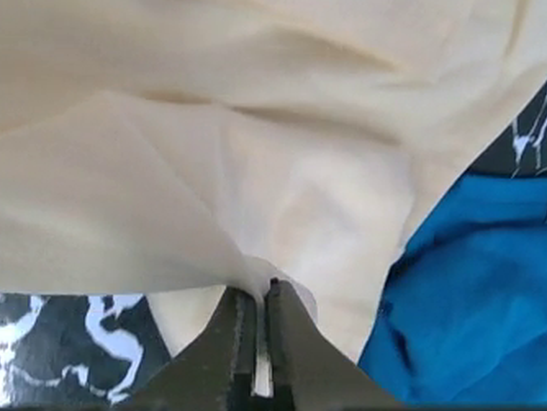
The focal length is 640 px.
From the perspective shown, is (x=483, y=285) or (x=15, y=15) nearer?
(x=15, y=15)

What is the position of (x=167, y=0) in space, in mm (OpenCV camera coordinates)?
(-30, -59, 184)

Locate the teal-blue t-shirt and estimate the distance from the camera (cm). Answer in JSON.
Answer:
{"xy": [542, 287], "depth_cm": 29.2}

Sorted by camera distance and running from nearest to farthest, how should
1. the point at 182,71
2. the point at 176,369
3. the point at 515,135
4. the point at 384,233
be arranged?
1. the point at 176,369
2. the point at 182,71
3. the point at 384,233
4. the point at 515,135

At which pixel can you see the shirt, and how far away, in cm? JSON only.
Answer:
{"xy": [149, 25], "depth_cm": 18.4}

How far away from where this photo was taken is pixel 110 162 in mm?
185

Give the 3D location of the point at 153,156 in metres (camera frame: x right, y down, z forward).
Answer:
(-0.036, -0.014, 0.190)

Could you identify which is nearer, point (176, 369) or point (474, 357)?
point (176, 369)

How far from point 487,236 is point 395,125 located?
9.0 cm

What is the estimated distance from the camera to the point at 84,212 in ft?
0.60

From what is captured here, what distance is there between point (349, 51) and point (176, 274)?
0.09 meters

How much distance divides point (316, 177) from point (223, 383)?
0.442ft

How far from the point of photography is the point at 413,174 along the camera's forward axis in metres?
0.24

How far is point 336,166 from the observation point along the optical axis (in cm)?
21.7

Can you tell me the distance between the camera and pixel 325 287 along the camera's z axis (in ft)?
0.73

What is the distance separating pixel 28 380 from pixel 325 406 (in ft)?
0.67

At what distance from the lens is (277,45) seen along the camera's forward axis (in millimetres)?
200

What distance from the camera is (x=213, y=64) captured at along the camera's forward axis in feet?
0.64

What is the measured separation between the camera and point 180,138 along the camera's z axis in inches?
7.64
